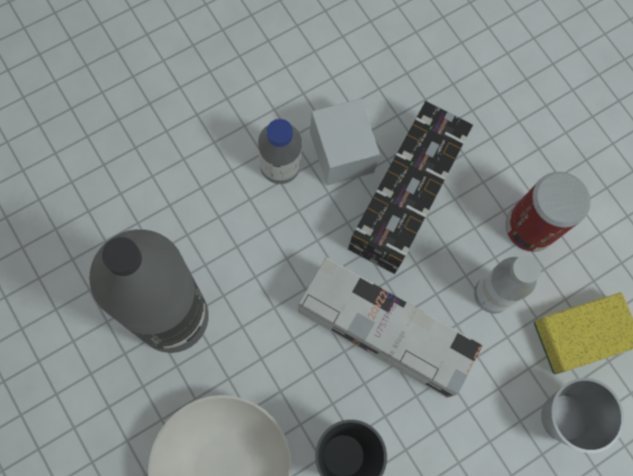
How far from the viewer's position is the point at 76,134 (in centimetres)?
100.5

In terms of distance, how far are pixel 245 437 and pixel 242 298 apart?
6.45 inches

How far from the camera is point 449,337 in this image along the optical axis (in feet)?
2.920

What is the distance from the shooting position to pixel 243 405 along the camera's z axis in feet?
2.914

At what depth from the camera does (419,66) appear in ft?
3.442

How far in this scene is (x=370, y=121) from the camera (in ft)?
3.364

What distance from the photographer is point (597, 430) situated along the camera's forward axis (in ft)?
2.950

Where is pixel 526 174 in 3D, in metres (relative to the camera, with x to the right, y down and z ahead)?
(0.274, -0.083, 1.015)

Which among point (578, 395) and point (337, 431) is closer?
point (337, 431)

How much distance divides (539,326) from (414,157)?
10.03 inches

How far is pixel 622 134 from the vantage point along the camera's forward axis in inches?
40.75

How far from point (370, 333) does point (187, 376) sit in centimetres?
22.6

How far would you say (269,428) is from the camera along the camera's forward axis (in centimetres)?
88.9

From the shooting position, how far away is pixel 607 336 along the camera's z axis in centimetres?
92.2

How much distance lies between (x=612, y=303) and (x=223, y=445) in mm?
491

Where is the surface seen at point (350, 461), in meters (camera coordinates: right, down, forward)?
(0.040, 0.259, 0.908)

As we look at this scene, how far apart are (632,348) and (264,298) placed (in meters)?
0.442

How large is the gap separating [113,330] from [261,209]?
23.3cm

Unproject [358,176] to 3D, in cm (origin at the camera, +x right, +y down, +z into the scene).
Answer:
(5.4, -7.9, 100.0)
